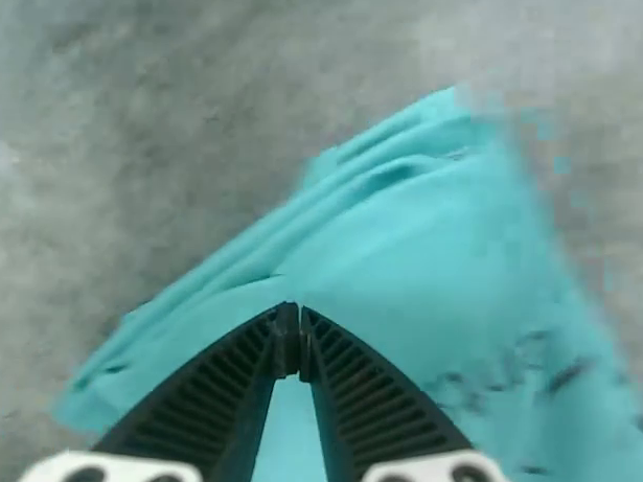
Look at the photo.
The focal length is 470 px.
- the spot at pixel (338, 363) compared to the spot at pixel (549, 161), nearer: The spot at pixel (338, 363)
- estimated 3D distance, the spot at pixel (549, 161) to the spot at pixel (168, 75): 12.8 centimeters
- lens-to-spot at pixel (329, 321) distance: 12.0 centimeters
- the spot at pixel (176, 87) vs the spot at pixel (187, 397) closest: The spot at pixel (187, 397)
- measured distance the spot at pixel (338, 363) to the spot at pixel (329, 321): 1.7 centimeters
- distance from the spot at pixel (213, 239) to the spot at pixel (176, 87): 5.0 centimeters
